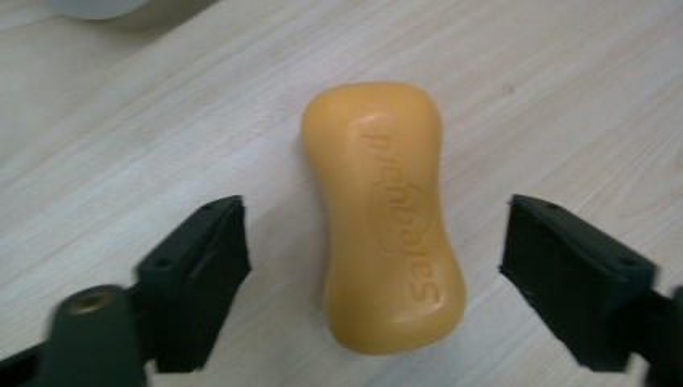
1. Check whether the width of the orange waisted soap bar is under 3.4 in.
Yep.
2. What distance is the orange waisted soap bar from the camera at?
4.4 in.
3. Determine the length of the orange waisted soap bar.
3.5 in.
